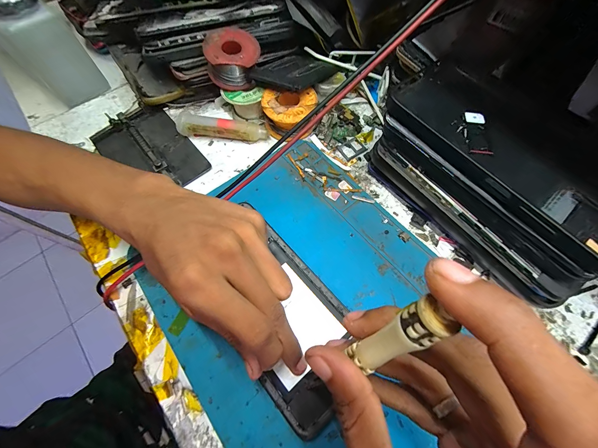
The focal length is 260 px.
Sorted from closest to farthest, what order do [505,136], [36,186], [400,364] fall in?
[400,364] → [505,136] → [36,186]

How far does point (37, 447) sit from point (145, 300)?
27.7cm

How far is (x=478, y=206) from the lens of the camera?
0.171 meters

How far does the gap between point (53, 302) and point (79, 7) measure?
1.462 meters

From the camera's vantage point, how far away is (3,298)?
1.275 metres

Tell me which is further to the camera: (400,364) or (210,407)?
(210,407)

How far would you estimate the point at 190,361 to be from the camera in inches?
7.18

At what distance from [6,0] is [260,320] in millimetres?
362

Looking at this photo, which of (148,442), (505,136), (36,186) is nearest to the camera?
(505,136)

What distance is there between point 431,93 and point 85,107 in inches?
14.42

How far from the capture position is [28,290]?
4.196ft

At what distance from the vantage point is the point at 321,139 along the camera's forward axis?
10.48 inches

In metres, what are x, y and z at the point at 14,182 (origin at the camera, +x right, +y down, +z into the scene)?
(-0.224, -0.033, 0.205)

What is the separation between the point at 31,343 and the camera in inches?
50.77

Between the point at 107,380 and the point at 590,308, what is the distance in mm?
584

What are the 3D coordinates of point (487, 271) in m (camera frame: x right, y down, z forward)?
(0.148, 0.037, 0.205)

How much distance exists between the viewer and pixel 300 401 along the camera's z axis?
165 millimetres

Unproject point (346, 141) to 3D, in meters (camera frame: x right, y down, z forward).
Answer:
(0.049, -0.084, 0.267)

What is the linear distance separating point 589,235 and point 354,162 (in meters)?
0.168

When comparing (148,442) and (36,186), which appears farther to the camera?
(148,442)

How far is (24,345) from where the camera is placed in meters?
1.287

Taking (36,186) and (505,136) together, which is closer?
(505,136)

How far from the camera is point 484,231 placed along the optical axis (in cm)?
17.5
